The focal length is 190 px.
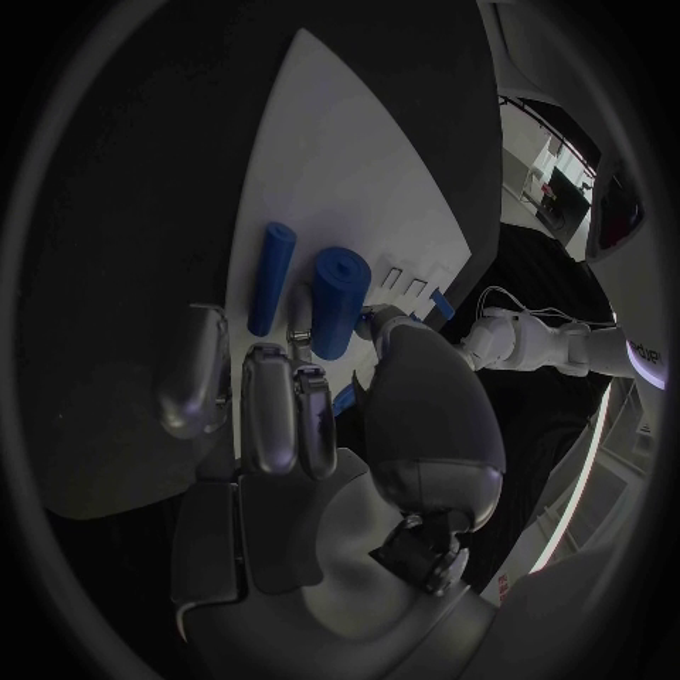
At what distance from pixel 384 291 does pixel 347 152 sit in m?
0.102

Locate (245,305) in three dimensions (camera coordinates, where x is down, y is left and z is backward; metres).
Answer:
(-0.016, 0.049, -0.099)

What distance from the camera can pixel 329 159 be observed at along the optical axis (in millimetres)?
73

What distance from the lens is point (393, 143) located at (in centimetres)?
8.2

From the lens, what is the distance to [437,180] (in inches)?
4.74

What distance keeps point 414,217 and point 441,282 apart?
177 mm

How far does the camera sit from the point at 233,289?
0.088m

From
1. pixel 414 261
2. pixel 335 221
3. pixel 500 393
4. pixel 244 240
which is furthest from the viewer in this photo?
pixel 500 393

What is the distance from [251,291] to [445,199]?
0.176 metres

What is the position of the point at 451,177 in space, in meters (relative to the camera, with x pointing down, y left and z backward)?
(-0.115, -0.103, -0.127)

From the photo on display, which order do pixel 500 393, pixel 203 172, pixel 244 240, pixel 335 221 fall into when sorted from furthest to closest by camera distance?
1. pixel 500 393
2. pixel 335 221
3. pixel 244 240
4. pixel 203 172

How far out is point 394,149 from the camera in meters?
0.085

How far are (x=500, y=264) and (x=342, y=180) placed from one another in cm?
145.2

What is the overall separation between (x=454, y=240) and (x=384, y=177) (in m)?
0.172

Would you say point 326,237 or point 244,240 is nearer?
point 244,240

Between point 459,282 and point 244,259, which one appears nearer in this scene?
point 244,259

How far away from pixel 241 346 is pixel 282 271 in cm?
5.9

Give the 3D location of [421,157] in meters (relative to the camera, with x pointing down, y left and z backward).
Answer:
(-0.098, -0.058, -0.098)

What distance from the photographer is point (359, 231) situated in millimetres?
113

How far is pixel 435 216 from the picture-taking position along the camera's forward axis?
15.0cm

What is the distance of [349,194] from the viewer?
0.300 ft

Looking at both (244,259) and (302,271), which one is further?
(302,271)

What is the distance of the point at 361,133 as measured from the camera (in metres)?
0.071
